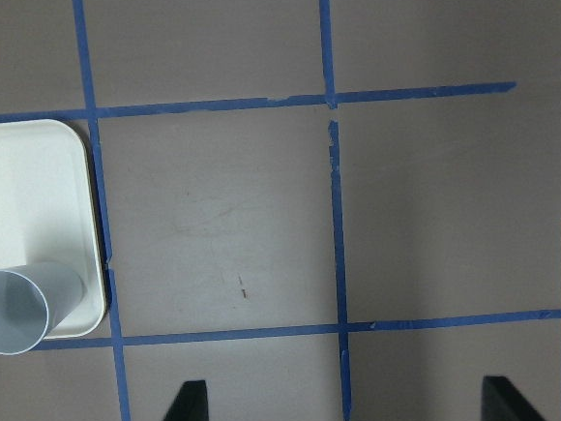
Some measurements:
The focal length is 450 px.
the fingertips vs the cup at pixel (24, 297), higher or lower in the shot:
lower
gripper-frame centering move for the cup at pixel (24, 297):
left 30.0 centimeters / down 4.6 centimeters
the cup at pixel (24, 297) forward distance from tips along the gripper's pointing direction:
28.6 centimeters
